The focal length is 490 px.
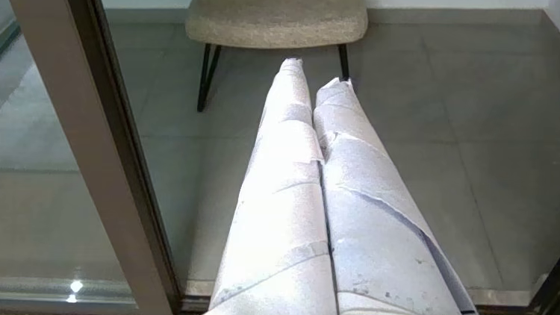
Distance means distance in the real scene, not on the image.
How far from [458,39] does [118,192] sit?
5.856 feet

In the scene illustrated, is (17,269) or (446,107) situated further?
(446,107)

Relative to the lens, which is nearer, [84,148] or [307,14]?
[84,148]

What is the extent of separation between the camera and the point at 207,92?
2.010 m

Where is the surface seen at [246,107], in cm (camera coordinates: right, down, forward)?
(-14.2, -19.7, 195.8)

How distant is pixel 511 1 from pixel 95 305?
2.207m

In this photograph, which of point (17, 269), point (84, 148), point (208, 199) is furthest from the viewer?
point (208, 199)

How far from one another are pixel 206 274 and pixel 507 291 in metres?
0.871

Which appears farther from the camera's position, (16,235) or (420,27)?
(420,27)

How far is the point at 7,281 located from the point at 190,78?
1117mm

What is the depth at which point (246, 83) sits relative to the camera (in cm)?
205.6

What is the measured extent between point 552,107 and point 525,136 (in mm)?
221

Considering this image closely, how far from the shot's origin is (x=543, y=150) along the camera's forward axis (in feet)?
5.735

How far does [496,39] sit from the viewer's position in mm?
2177

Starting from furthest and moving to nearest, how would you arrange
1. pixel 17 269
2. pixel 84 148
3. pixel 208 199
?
pixel 208 199
pixel 17 269
pixel 84 148

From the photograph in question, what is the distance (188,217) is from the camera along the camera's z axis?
5.305 feet

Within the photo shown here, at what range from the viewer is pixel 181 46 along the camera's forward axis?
7.327 feet

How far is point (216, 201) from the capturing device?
1.659m

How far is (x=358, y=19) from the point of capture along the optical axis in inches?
65.03

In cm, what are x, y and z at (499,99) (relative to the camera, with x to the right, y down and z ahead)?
(86.3, -22.7, 192.6)

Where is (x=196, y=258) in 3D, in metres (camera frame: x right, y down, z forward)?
(-0.262, 0.317, 1.516)

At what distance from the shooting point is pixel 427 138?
1.801 meters

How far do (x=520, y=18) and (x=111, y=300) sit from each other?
7.000ft
